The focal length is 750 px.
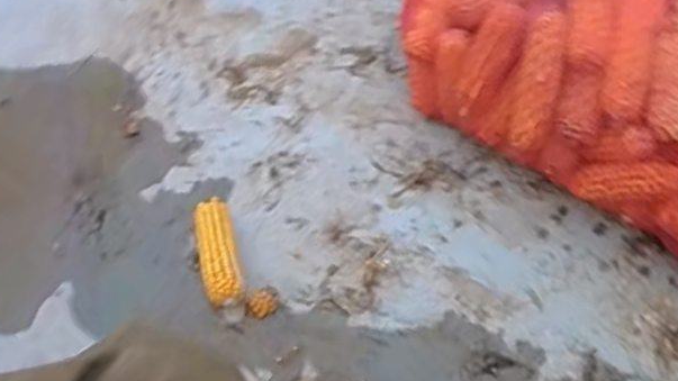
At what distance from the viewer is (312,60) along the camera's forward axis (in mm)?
1174

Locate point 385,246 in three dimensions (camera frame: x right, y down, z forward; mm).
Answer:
(61, 74, 996)

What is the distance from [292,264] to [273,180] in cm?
13.9

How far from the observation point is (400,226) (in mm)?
1015

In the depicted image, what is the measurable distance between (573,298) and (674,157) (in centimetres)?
22.0

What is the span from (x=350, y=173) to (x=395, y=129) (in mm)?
100

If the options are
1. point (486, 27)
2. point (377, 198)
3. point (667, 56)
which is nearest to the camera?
point (667, 56)

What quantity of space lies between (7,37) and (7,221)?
34.3 cm

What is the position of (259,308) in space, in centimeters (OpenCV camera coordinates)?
(-9.9, 14.7, 93.5)

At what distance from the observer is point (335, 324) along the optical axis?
94.2 cm

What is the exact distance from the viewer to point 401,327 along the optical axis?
3.080ft

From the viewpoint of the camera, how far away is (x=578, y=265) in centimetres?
98.0

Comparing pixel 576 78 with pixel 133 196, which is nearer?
pixel 576 78

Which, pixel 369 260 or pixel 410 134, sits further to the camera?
pixel 410 134

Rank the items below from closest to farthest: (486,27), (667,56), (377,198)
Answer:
(667,56), (486,27), (377,198)

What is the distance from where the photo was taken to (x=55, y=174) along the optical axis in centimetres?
107.8

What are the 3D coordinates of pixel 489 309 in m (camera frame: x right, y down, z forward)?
(0.190, 0.150, 0.951)

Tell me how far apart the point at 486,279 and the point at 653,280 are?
0.701 feet

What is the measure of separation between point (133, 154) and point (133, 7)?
306mm

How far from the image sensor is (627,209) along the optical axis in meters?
0.91

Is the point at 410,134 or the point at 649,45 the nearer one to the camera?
the point at 649,45

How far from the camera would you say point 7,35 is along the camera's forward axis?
121.2 centimetres

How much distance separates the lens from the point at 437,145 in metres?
1.08
